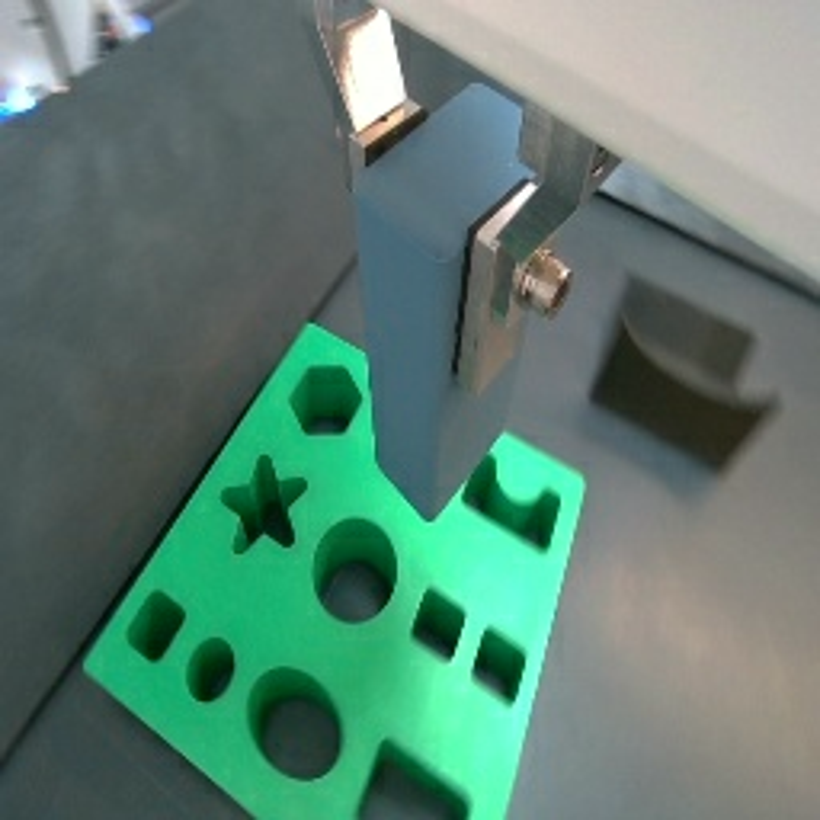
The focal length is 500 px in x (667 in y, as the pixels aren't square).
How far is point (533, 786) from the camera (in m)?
0.305
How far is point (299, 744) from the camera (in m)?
0.306
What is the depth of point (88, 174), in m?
0.335
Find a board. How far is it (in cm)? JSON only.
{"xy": [411, 690], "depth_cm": 27.9}
